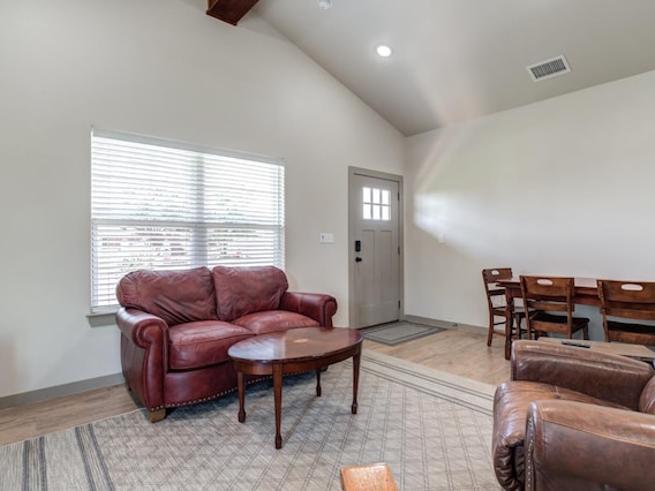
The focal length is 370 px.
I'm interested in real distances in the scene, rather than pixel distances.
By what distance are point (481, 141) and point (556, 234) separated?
1455 mm

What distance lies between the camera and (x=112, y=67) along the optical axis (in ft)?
10.1

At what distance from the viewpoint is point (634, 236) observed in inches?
131

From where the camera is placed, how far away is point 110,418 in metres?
2.46

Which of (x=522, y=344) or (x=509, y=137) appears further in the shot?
(x=509, y=137)

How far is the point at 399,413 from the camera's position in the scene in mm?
2439

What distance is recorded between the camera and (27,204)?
2.75 m

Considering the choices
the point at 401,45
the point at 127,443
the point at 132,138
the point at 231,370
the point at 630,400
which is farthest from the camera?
the point at 401,45

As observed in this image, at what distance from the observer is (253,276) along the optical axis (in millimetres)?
3471

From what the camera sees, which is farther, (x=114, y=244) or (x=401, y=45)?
(x=401, y=45)

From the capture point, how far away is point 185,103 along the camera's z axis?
3.41 meters

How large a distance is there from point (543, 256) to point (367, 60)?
2.95 meters

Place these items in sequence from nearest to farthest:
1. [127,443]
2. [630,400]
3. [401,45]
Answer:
[630,400], [127,443], [401,45]

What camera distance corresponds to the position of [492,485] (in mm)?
1681

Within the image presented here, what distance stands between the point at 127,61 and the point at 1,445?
2.86 m

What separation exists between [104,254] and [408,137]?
4.13 m

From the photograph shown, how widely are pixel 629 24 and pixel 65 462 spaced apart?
491cm

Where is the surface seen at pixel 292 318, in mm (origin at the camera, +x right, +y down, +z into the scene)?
(-291, 617, 3095)

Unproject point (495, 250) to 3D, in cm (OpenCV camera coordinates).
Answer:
(204, 6, 434)

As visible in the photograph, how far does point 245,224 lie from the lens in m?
3.82

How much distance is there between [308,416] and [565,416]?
1.71 metres

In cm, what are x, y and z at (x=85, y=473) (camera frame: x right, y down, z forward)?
(-120, 114, 188)

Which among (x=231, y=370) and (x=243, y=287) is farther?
(x=243, y=287)
